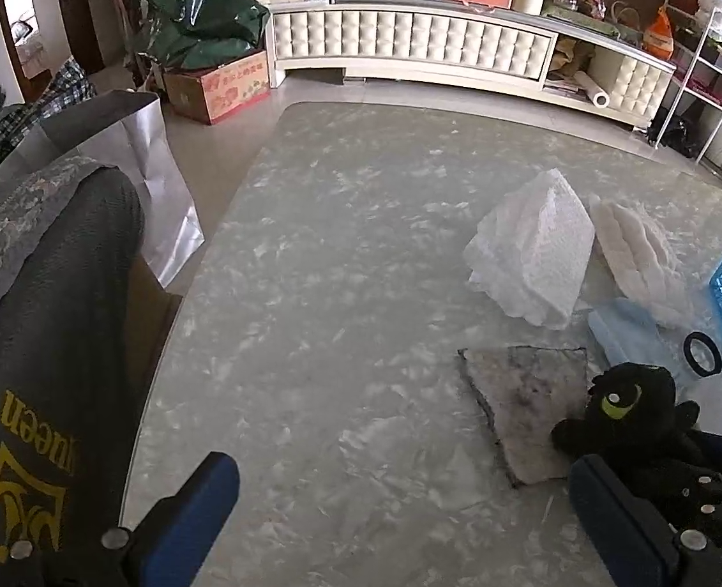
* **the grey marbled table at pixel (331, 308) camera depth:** 10.6 inches
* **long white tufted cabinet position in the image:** (414, 46)
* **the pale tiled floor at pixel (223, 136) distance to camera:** 48.2 inches
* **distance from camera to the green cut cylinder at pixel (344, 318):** Not in view
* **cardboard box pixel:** (216, 88)
